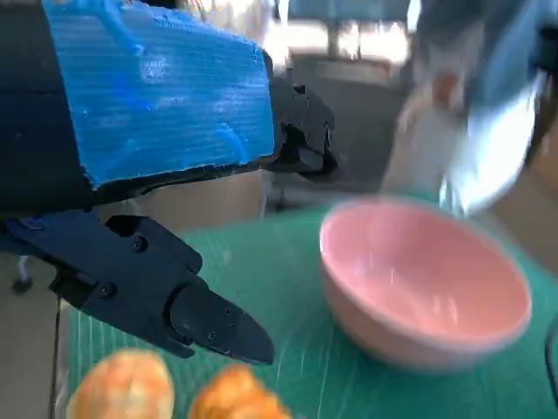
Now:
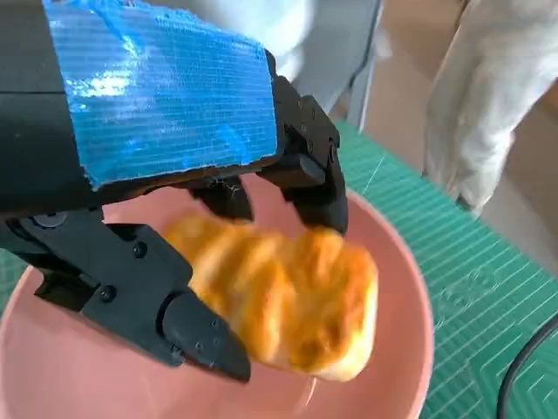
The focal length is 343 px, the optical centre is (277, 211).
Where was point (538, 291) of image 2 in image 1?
out of view
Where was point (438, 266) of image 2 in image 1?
hidden
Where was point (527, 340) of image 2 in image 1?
out of view
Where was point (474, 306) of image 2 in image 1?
hidden
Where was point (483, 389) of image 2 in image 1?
[541, 358]
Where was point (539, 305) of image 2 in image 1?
out of view
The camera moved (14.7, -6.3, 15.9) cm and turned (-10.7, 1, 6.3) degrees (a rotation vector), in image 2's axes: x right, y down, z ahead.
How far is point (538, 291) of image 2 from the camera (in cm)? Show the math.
In image 1: out of view, so can't triangulate
Estimated depth ≈ 27.6 cm
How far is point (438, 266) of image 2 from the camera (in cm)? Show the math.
In image 1: hidden, so can't triangulate
Estimated depth ≈ 29.3 cm
